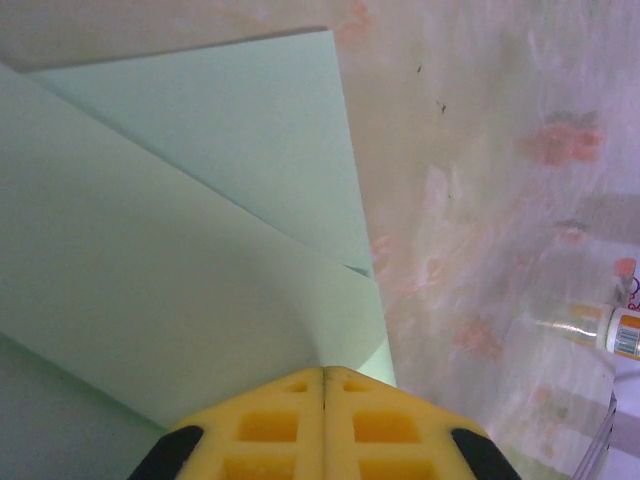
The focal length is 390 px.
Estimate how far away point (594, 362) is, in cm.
38.8
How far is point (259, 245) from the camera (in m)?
0.078
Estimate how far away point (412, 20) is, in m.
0.101
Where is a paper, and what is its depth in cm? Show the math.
Location: (145, 285)
Opposite edges: (89, 383), (204, 186)
Size in pixels = √((204 - 89)² + (383 - 186)²) = 228 px
True size ≈ 3.6 cm
Distance from the camera = focal length · true size / size in pixels = 390 · 3.6 / 228 = 6.2 cm
